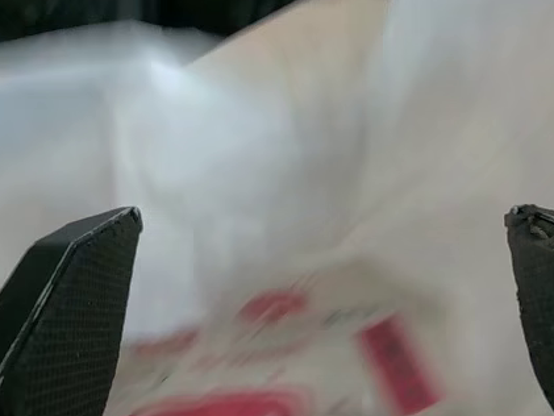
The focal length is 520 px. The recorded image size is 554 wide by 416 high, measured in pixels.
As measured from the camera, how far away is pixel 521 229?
0.324 feet

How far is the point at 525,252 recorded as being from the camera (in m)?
0.096

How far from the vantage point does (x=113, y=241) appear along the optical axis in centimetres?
9.1

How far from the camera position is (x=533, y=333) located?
0.093m

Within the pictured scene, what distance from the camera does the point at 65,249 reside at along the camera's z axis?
7.6cm

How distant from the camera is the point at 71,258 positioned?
0.244 ft

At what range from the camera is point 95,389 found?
0.265ft

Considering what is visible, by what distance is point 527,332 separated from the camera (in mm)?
95
